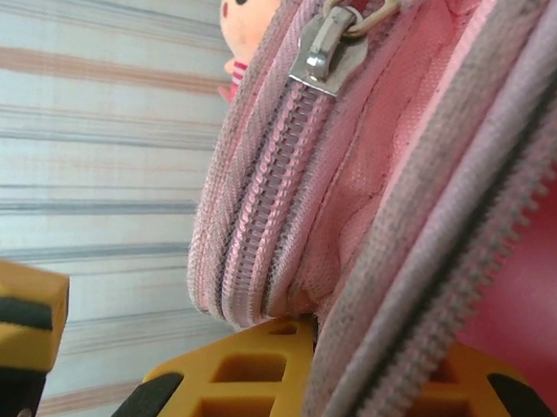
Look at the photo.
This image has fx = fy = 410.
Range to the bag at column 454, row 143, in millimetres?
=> 48 millimetres.
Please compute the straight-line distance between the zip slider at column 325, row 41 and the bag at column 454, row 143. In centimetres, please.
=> 2.8 centimetres.
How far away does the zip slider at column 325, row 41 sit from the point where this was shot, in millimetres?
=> 64 millimetres.
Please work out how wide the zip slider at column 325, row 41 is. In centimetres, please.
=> 1.1 centimetres.
